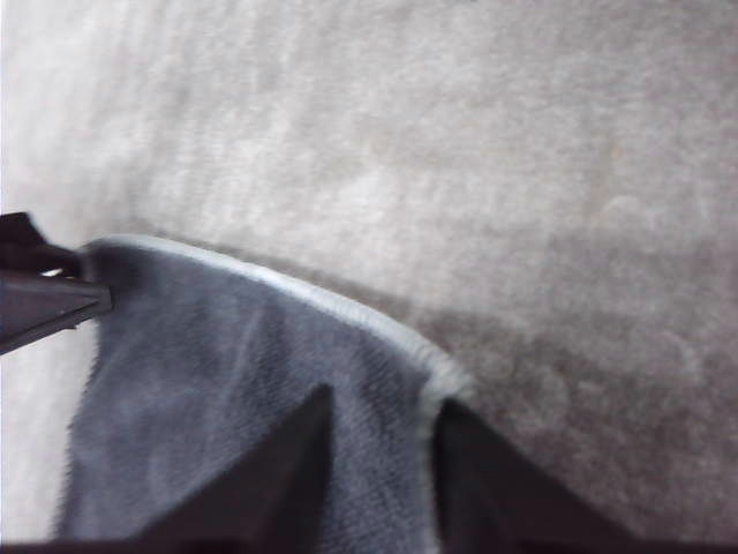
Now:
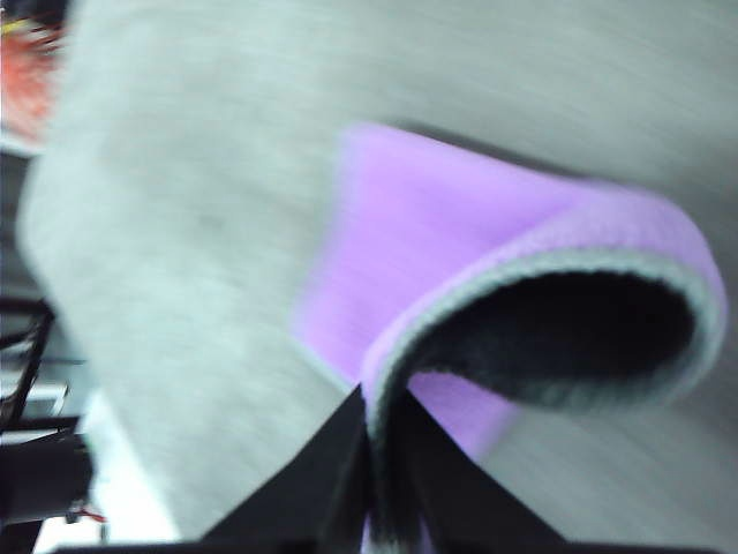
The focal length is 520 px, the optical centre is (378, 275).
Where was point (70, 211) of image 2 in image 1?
out of view
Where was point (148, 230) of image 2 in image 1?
out of view
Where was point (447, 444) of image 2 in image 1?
on the gripper
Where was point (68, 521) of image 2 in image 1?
out of view
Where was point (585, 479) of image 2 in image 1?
out of view
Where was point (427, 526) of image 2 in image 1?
on the gripper
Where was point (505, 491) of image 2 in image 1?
on the gripper
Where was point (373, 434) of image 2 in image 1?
on the gripper
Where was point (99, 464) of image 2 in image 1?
out of view
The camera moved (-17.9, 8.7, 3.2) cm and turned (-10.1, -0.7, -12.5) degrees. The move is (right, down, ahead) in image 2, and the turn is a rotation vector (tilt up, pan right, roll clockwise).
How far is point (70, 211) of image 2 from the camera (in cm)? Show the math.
In image 1: out of view, so can't triangulate
Estimated depth: about 56.5 cm
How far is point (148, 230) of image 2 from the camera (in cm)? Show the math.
In image 1: out of view, so can't triangulate
Estimated depth: about 43.2 cm
